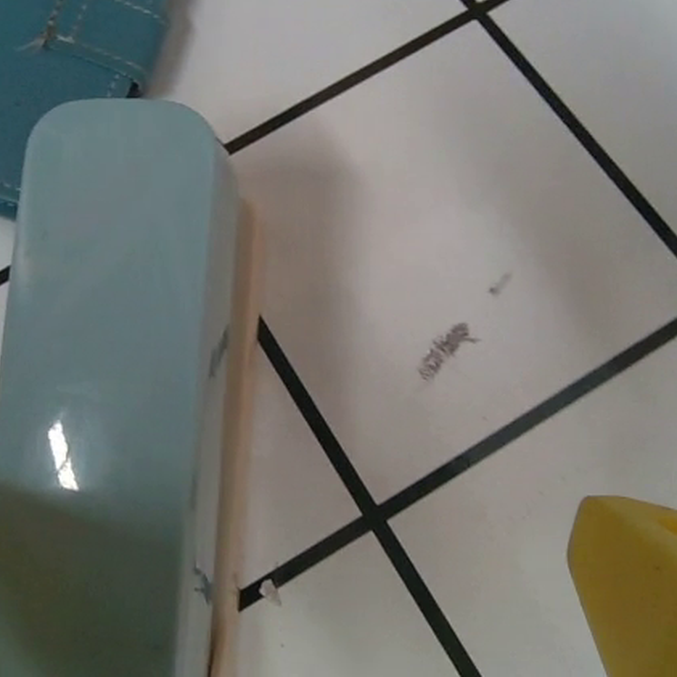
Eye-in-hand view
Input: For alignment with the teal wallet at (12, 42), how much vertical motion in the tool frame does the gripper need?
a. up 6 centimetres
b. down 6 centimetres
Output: a. up 6 centimetres
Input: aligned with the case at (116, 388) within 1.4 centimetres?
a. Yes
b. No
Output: b. No
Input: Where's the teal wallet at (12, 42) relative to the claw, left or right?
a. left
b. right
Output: a. left
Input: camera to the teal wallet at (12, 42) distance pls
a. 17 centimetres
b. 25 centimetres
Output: a. 17 centimetres
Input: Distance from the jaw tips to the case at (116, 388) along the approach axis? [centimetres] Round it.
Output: 1 centimetre.
